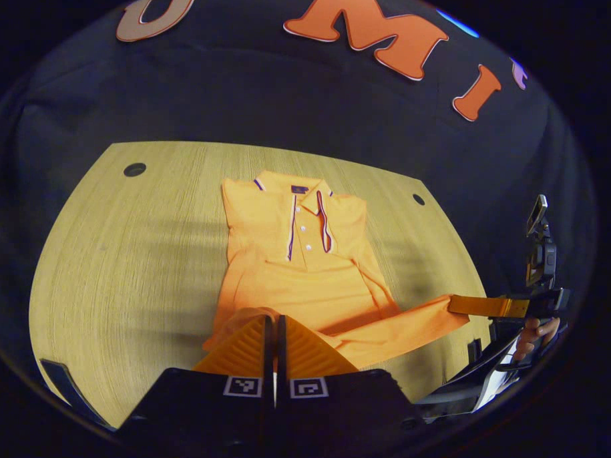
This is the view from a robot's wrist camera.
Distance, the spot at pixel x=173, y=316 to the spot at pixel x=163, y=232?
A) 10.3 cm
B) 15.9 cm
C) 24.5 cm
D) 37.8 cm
B)
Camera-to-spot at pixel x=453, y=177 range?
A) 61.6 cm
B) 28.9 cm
A)
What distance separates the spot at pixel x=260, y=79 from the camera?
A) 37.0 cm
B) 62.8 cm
A)
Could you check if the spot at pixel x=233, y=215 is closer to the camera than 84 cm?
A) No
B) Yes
B)
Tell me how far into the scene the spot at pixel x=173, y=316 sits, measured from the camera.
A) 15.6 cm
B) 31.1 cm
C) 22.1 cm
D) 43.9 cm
C)
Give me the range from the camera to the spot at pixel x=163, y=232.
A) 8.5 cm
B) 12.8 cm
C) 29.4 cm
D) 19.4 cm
C)
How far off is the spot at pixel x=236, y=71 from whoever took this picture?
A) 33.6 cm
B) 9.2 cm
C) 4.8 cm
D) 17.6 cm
A)
